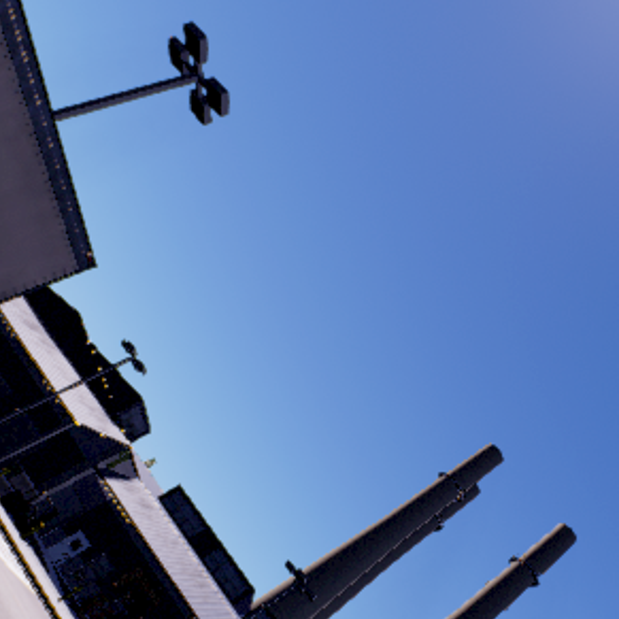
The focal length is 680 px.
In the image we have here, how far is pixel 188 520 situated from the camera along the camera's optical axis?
180 ft

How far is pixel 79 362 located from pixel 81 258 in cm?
4595

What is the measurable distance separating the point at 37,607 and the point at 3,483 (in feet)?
55.9

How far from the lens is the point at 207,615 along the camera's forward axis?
4316 cm

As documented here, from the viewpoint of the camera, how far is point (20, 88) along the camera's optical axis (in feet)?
24.2

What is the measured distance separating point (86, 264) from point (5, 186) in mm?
1559

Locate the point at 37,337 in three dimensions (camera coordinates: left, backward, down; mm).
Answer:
(18028, -50088, 2428)

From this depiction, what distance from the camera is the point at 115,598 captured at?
1888 inches

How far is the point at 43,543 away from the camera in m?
50.2

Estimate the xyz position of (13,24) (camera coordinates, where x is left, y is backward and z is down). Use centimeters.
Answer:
(254, -696, -245)

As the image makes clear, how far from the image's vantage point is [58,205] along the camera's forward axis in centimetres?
847

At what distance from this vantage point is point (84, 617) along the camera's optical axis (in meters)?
44.3

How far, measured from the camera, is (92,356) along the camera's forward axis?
5323 centimetres

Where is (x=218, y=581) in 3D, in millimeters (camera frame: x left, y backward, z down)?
(6791, -51830, 21273)

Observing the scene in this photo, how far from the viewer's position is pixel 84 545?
50307 mm

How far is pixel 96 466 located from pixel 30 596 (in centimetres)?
2183

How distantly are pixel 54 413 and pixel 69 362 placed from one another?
394cm

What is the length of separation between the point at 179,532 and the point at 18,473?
15007 millimetres
